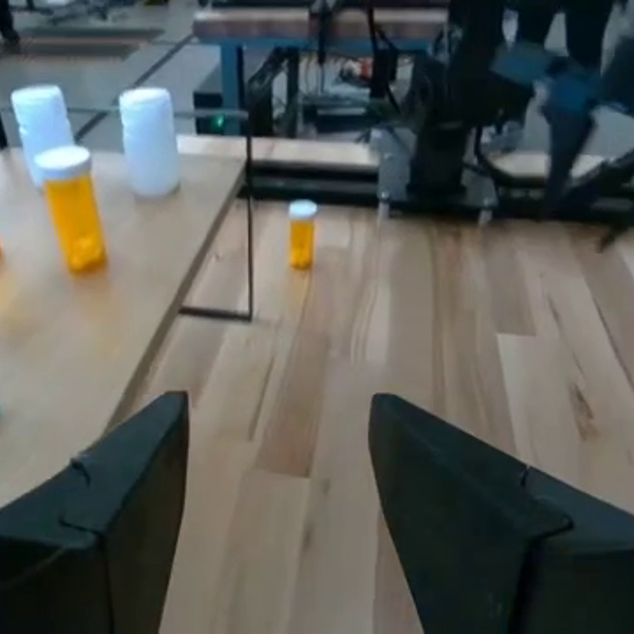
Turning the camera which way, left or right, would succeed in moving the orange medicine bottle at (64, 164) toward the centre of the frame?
left

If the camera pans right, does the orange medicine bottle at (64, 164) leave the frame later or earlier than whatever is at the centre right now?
earlier

